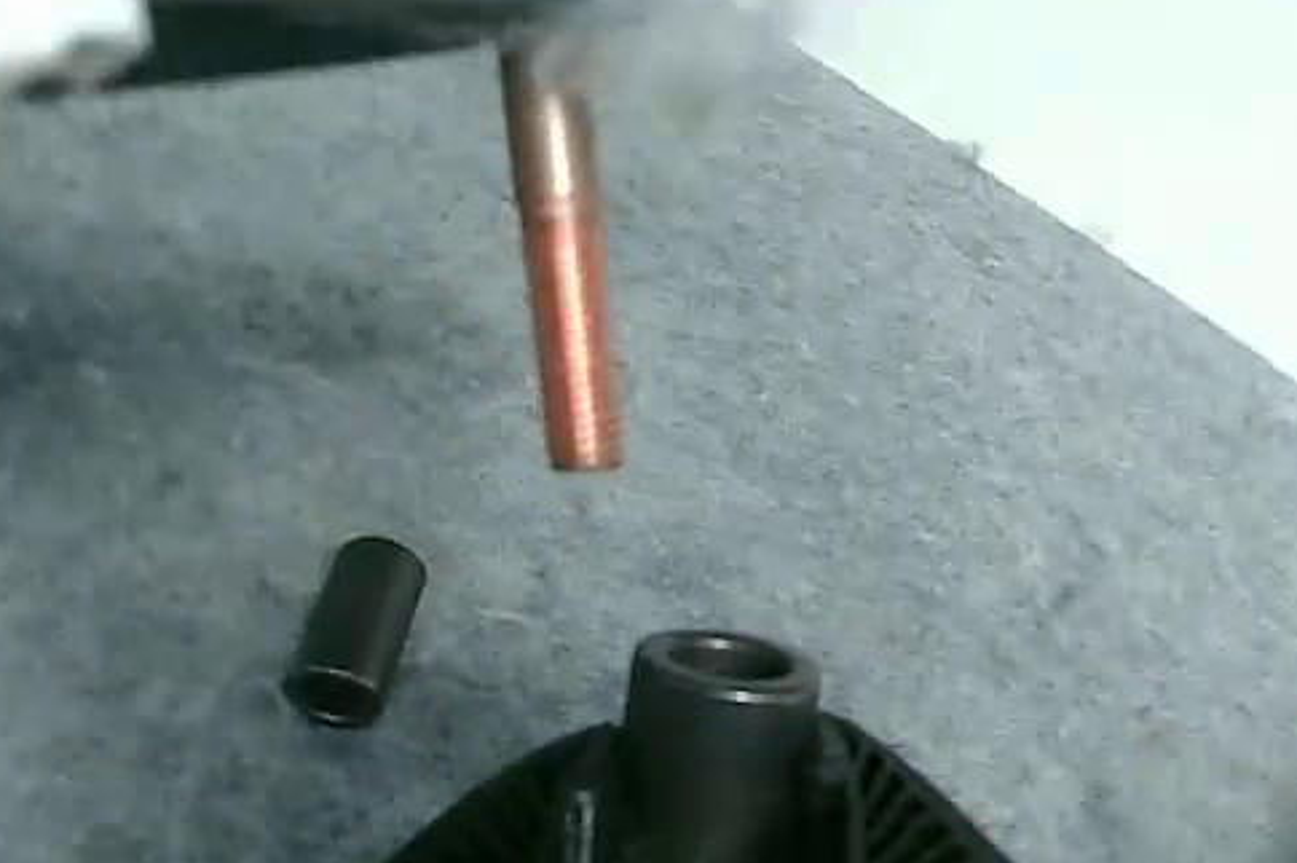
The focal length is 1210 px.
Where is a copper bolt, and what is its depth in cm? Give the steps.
Position in the image: (550, 121)
Edge pixels: (544, 77), (587, 466)
Span in pixels = sqrt((587 - 544)^2 + (466 - 77)^2) = 391 px
Physical span: about 3.8 cm
Distance = focal length * physical span / span in pixels = 1210 * 3.8 / 391 = 11.8 cm
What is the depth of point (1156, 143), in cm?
43.2
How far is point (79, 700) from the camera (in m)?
0.202
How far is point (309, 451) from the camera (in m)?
0.256
